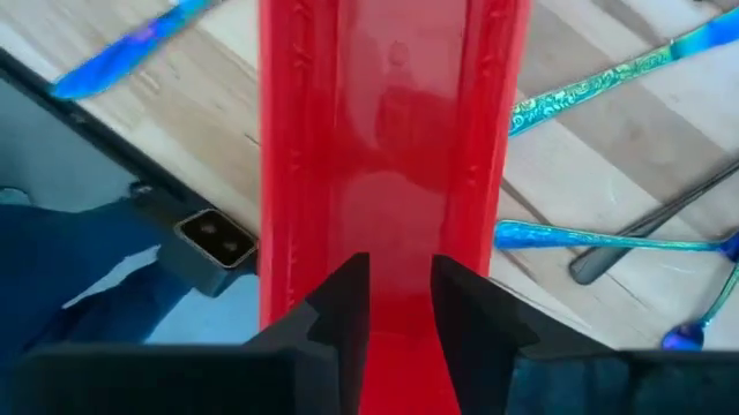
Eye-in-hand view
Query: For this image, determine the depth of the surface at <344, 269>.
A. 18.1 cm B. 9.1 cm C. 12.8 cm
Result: B. 9.1 cm
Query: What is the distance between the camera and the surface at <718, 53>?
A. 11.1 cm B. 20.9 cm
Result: B. 20.9 cm
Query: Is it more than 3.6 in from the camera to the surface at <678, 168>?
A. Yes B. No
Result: A. Yes
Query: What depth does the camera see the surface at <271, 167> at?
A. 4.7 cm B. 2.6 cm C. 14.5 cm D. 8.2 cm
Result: C. 14.5 cm
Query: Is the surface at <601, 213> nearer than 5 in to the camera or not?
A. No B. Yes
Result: A. No
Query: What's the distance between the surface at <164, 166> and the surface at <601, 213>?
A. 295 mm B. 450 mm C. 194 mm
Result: A. 295 mm
